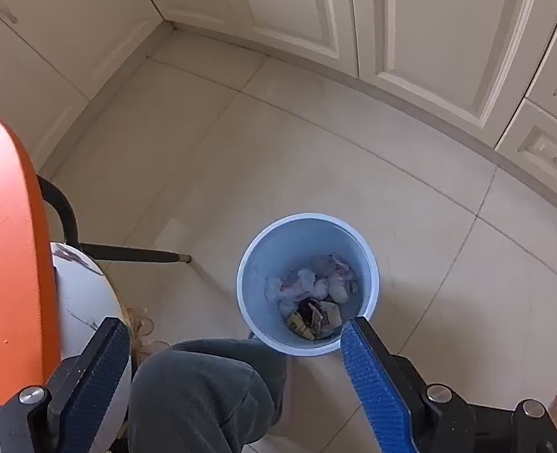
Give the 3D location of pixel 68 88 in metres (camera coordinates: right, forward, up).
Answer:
(-0.686, 0.975, 0.470)

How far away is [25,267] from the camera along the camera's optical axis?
184 mm

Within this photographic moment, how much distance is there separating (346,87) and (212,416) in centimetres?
91.2

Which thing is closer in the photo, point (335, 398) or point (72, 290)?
point (72, 290)

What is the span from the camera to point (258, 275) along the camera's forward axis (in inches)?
26.36

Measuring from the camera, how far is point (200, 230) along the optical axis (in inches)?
36.61

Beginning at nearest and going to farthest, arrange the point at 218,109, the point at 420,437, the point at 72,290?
1. the point at 420,437
2. the point at 72,290
3. the point at 218,109

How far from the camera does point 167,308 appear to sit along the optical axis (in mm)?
882

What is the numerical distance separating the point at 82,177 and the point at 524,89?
1.27m

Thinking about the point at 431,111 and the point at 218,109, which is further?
the point at 218,109

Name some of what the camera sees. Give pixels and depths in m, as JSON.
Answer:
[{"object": "bin", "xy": [257, 253], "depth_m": 0.636}]

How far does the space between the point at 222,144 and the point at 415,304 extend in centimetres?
67.3

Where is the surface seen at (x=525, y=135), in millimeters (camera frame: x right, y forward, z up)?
(547, 625, 194)

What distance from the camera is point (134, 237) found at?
96.3 centimetres

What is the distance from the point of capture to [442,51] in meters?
0.61

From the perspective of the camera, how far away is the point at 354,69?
84.6cm

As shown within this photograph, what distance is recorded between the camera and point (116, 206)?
101.0cm

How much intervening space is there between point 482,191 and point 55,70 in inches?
51.11
